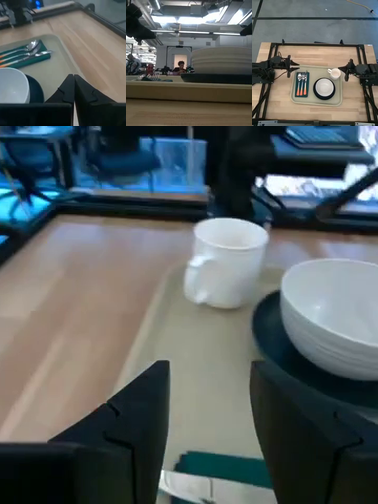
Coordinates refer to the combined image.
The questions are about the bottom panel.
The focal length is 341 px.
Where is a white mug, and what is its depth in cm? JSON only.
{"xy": [226, 259], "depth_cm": 38.0}
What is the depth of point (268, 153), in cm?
57.2
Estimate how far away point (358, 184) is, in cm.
60.2
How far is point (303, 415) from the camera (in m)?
0.069
